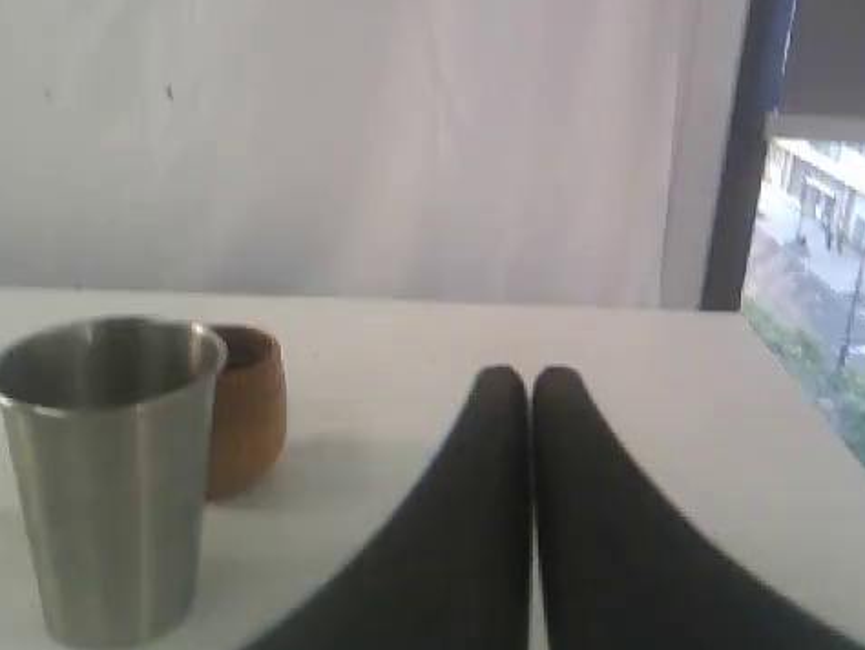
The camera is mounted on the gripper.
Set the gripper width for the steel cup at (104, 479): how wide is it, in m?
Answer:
0.085 meters
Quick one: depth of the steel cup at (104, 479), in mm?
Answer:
367 millimeters
